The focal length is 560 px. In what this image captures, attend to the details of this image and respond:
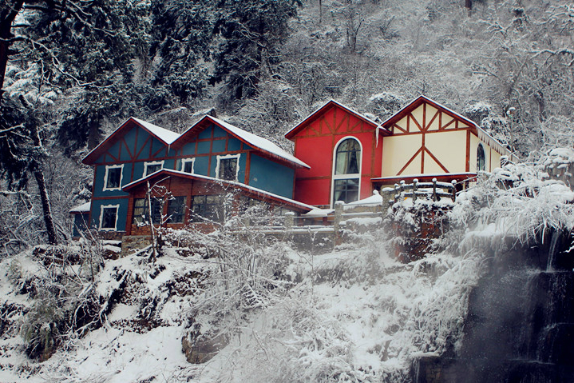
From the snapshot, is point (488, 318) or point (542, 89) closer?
point (488, 318)

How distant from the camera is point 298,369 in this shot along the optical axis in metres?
14.3

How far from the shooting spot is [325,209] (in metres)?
27.5

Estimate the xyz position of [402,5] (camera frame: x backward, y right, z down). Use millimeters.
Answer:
(-58375, 11969, -19153)

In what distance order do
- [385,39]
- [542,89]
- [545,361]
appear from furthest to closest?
[385,39]
[542,89]
[545,361]

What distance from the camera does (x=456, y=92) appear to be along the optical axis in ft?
129

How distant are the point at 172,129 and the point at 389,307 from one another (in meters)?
26.5

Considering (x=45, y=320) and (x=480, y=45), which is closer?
(x=45, y=320)

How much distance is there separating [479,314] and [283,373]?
524cm

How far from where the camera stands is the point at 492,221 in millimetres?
15759

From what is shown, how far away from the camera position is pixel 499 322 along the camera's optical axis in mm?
14133

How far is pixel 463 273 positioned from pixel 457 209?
2102 millimetres

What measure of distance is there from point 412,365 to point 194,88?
28.5 m

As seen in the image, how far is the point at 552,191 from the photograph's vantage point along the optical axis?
563 inches

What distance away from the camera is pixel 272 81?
130 ft

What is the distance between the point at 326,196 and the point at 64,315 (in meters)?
13.5

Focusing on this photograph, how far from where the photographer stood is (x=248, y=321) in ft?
55.6

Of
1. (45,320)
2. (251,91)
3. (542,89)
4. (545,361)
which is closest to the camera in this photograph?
(545,361)

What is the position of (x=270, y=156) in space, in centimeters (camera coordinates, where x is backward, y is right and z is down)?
(-2613, -78, -163)

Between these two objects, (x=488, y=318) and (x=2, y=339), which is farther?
(x=2, y=339)

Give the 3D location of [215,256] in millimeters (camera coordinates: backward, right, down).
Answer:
(-18630, -2356, 2144)

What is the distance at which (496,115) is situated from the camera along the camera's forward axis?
34.0 metres

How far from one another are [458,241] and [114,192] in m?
19.6
